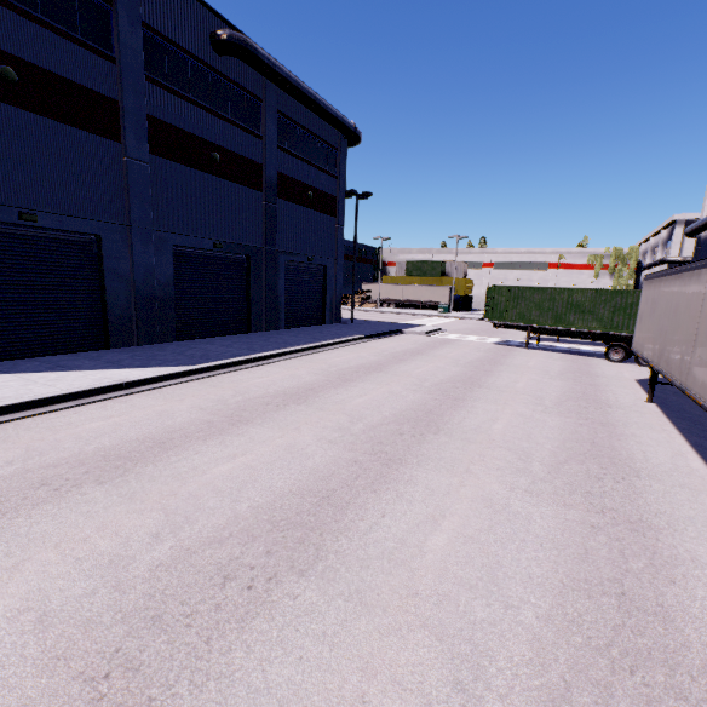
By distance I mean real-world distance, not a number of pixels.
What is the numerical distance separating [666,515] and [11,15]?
20.7 metres

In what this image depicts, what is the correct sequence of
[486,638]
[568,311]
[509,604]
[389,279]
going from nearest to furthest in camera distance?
[486,638] < [509,604] < [568,311] < [389,279]

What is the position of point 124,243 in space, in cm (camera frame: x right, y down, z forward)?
(-920, -439, 1588)

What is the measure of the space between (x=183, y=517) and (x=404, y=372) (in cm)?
1071

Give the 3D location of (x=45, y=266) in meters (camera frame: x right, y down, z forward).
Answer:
(-10.80, -3.03, 13.92)

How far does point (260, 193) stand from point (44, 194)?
35.7ft

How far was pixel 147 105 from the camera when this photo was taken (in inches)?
634

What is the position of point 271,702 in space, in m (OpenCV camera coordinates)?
(-0.62, 2.65, 2.90)

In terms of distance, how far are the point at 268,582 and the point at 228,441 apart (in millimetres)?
4046

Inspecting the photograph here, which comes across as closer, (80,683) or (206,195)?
(80,683)

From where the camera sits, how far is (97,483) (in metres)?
5.97

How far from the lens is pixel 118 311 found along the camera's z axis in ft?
52.3

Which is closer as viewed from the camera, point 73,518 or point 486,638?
point 486,638

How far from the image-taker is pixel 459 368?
52.6ft

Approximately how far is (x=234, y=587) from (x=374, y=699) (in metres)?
1.78

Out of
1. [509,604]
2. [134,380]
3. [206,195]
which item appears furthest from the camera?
[206,195]

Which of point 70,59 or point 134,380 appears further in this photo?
point 70,59

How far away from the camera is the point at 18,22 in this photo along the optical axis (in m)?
12.4

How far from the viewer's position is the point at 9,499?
18.0 ft

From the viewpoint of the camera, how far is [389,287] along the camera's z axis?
210 ft

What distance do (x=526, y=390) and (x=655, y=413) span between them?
3.50m

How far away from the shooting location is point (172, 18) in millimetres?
16650

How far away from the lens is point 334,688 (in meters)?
3.01
